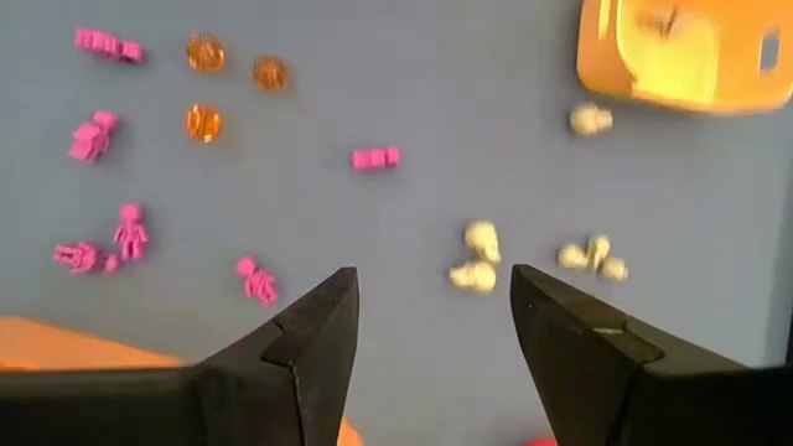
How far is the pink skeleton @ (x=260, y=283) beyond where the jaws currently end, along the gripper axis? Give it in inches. around 5.5 inches
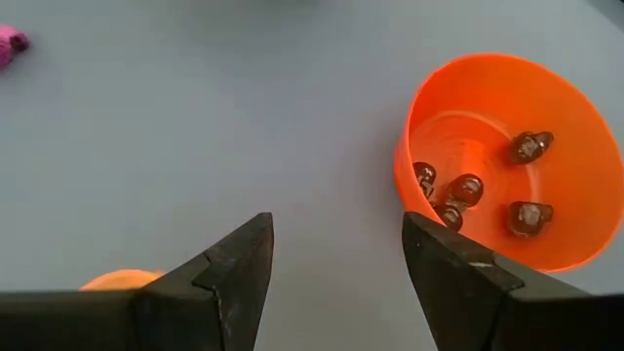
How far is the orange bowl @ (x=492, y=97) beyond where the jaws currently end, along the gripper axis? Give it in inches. around 4.2 inches
